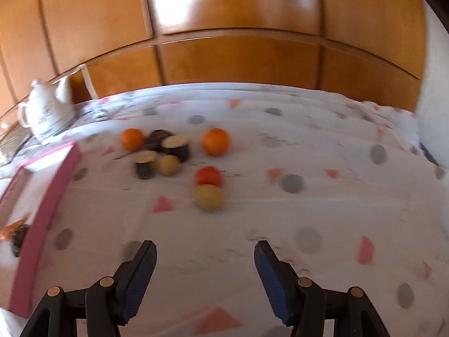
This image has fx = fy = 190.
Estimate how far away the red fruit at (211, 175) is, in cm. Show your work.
Actual size ≈ 3.0 cm
Opposite edges: (195, 174), (223, 177)
Size in the image = √((223 - 195)² + (177 - 174)²) = 28 px
Distance = focal length × actual size / size in the image = 190 × 3.0 / 28 = 20.4 cm
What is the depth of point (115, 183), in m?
0.24
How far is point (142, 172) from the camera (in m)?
0.24
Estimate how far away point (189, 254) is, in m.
0.17
